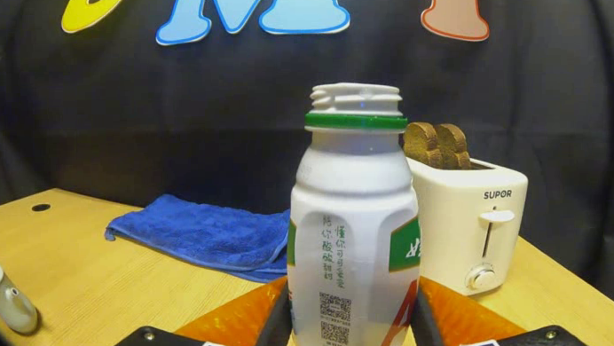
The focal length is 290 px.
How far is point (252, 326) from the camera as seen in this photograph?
0.308 feet

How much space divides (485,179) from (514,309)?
0.18 metres

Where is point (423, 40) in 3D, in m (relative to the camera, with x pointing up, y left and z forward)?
(0.266, -0.200, 0.414)

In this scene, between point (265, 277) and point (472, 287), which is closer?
point (472, 287)

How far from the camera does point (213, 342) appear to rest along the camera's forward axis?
0.261 feet

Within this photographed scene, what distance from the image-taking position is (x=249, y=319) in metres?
0.10

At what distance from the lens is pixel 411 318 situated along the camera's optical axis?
0.11 m

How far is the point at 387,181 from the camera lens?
0.286 feet

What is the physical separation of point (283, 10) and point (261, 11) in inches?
1.54

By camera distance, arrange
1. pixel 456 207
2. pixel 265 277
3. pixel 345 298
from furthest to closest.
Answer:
pixel 265 277 → pixel 456 207 → pixel 345 298

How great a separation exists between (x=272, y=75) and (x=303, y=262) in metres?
0.41

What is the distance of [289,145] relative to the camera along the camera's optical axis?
0.47 m

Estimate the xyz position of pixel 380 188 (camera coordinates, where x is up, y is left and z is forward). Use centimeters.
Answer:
(-0.6, -2.3, 8.6)

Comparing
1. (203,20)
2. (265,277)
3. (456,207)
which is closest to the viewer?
(456,207)

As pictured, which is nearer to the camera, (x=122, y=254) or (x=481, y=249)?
(x=481, y=249)

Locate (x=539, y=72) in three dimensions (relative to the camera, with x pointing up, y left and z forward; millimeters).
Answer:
(226, -458, 386)

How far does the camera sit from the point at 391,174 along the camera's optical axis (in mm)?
88

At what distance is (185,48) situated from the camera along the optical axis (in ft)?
1.41

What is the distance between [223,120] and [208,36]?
0.17 meters

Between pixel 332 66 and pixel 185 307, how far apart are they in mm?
440

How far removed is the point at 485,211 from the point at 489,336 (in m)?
0.19

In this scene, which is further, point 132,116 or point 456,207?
point 132,116

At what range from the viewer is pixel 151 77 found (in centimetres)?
45.0
